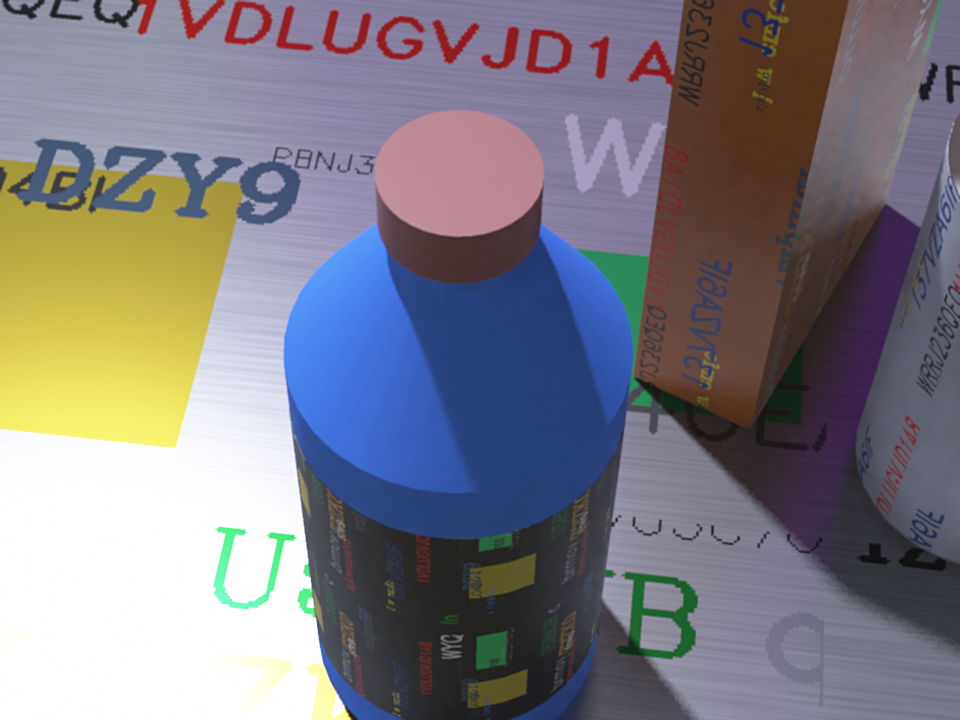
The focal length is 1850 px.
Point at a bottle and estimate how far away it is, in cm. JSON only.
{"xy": [457, 436], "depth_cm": 34.4}
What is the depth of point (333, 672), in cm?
44.4
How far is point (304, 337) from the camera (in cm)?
36.0
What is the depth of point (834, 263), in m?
0.507
